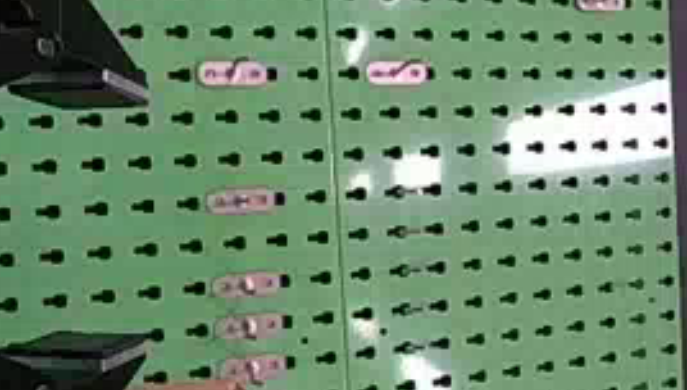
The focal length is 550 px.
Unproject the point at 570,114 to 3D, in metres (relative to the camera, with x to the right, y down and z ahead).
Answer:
(0.322, -0.114, 0.770)

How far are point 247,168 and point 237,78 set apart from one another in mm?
109

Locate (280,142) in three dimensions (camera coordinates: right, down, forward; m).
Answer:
(-0.077, -0.064, 0.696)

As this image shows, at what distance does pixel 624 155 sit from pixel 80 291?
2.428ft

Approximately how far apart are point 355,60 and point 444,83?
12.3 centimetres

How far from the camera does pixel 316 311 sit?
703 millimetres

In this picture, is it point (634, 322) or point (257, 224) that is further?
point (634, 322)

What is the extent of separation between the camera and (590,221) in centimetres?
76.8

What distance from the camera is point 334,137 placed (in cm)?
70.7

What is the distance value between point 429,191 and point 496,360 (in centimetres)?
25.3

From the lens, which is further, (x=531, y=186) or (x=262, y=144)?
(x=531, y=186)

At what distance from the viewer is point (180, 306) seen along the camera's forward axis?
675 mm

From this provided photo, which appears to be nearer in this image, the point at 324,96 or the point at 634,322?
the point at 324,96

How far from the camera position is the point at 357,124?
0.712 m

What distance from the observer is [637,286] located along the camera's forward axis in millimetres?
788

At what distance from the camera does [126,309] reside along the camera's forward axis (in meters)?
0.665

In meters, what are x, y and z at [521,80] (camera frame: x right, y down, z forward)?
(0.245, -0.156, 0.750)

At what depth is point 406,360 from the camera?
2.373 ft

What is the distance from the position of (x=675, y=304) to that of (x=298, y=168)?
59.5 centimetres

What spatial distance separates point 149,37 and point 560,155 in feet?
1.812

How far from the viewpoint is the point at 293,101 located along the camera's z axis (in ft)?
2.291
